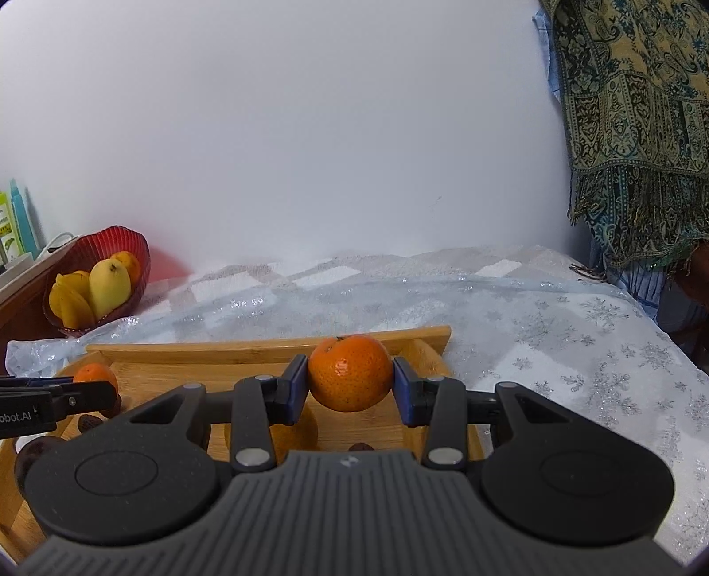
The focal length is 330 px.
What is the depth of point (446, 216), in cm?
52.1
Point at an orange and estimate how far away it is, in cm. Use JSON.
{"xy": [350, 371], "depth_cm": 11.6}
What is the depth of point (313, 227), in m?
0.539
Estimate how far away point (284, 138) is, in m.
0.472
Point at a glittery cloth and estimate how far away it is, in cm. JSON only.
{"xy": [577, 343], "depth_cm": 24.4}
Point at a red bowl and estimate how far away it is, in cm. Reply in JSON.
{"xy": [97, 247], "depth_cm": 48.3}
